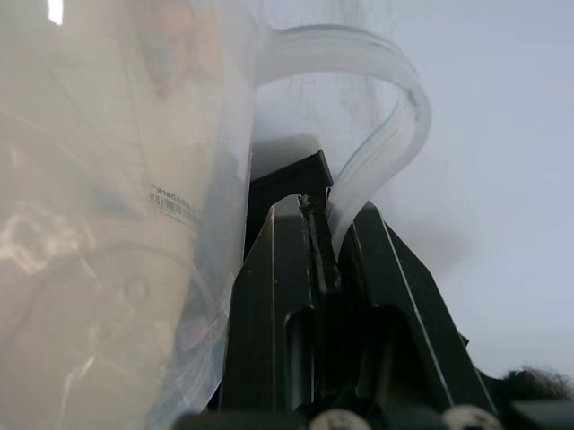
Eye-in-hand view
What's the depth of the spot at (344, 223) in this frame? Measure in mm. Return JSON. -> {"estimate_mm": 69}
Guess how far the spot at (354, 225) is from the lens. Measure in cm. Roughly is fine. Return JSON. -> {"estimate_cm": 7}
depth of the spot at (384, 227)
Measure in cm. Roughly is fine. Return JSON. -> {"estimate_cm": 7}
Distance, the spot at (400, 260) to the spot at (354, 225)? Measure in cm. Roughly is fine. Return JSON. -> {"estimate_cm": 1}
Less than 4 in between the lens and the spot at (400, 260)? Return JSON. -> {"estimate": true}
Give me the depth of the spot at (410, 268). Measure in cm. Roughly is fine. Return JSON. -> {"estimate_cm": 7}
